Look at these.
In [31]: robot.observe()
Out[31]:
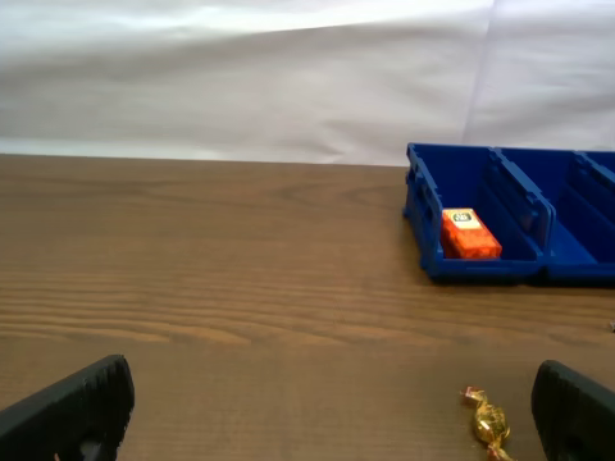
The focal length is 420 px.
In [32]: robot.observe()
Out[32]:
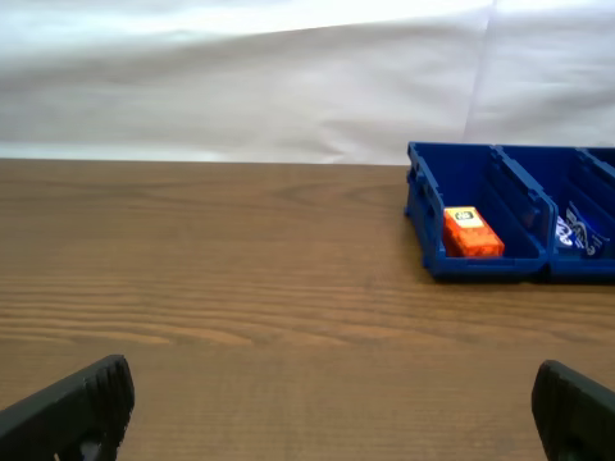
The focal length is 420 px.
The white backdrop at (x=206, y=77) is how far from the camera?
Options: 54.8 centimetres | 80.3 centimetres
54.8 centimetres
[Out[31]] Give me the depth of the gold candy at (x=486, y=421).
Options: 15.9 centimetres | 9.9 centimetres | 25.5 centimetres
25.5 centimetres
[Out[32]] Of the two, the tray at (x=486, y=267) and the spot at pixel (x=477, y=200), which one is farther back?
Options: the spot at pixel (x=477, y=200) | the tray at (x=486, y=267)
the spot at pixel (x=477, y=200)
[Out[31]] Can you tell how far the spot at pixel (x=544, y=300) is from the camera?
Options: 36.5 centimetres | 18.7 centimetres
36.5 centimetres
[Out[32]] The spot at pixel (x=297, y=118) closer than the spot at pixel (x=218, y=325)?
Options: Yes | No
No
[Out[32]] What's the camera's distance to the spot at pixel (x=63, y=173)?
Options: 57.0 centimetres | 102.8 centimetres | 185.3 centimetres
57.0 centimetres
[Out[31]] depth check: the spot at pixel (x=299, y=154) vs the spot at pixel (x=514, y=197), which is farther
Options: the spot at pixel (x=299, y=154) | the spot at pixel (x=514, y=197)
the spot at pixel (x=299, y=154)
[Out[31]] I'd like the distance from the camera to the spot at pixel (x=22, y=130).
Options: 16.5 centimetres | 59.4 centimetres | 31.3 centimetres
59.4 centimetres
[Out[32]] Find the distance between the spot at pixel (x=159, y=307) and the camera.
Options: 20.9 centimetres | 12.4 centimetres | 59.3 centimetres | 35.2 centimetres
35.2 centimetres
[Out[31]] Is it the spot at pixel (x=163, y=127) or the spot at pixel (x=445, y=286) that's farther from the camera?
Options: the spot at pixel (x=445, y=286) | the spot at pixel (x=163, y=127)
the spot at pixel (x=163, y=127)
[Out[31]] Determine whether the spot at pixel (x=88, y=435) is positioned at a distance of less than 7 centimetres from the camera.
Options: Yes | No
No
